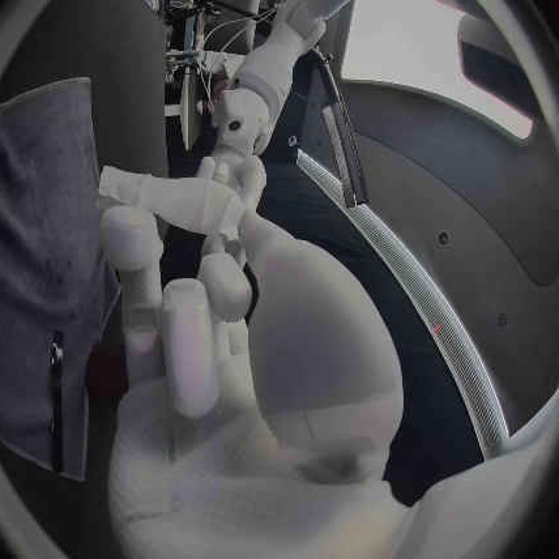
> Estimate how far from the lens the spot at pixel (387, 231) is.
1.571 metres.
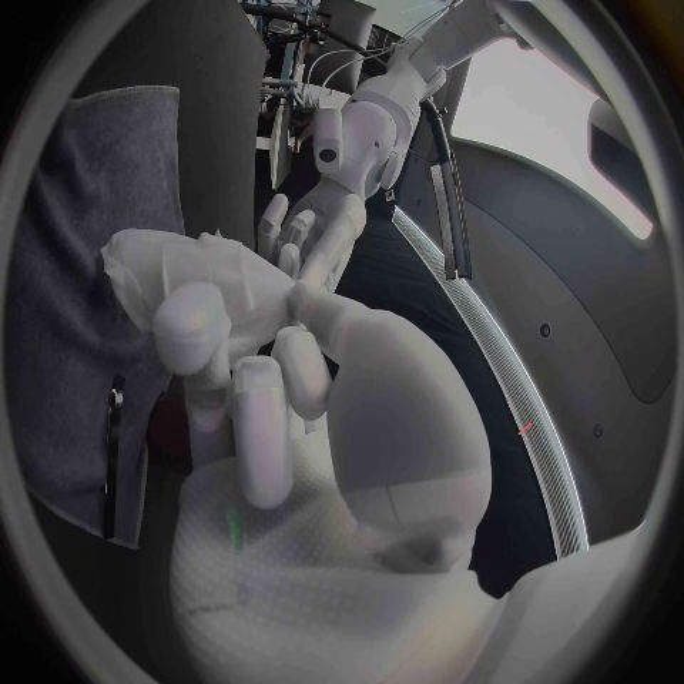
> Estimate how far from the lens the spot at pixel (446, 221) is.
0.619 metres.
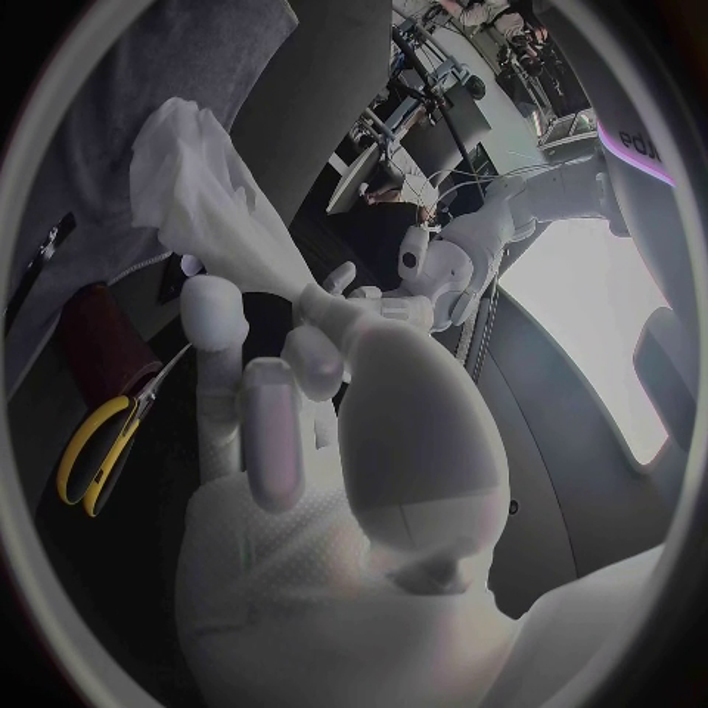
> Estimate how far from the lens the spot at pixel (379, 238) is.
2.423 metres.
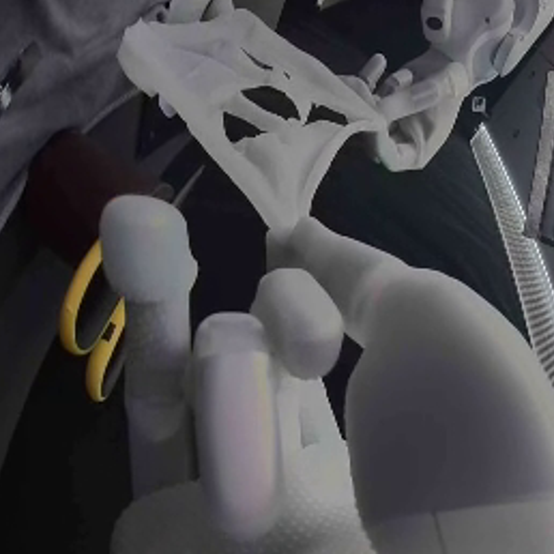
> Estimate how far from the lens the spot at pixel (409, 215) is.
1.392 metres.
